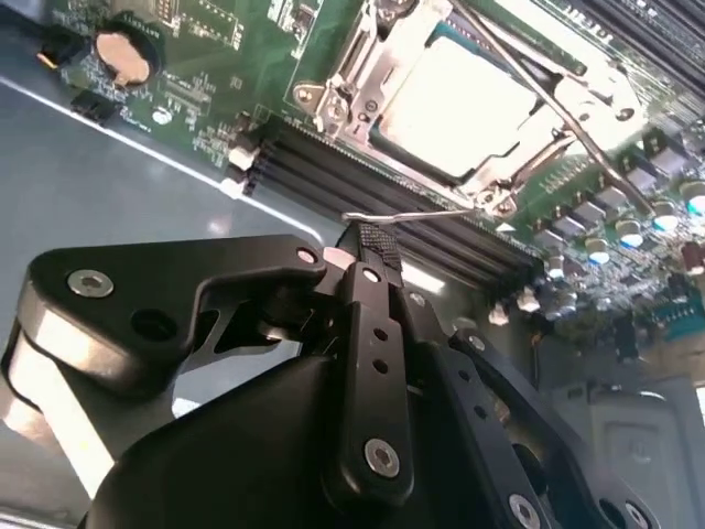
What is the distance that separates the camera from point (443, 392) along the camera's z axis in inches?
3.36

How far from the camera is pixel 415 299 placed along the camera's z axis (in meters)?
0.126

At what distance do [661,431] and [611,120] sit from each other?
142mm

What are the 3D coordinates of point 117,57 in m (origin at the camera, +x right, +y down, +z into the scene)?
(-0.088, -0.077, 0.162)

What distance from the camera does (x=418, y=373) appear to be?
0.097 metres

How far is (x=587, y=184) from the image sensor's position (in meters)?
0.165

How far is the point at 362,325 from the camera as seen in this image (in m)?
0.091

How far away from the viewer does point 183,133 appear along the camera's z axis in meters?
0.194

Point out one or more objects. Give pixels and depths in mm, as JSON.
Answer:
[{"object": "cpu", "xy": [463, 105], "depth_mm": 144}]

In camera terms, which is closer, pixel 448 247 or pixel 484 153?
pixel 484 153

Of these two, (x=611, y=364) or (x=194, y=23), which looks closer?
(x=194, y=23)

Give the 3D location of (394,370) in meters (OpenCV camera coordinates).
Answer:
(0.008, 0.021, 0.084)

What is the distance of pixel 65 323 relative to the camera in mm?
63

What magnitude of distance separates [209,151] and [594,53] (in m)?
0.155

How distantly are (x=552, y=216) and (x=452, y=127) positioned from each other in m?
0.063

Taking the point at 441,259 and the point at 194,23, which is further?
the point at 441,259

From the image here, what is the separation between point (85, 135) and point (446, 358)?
0.600ft

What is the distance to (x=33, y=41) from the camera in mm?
189
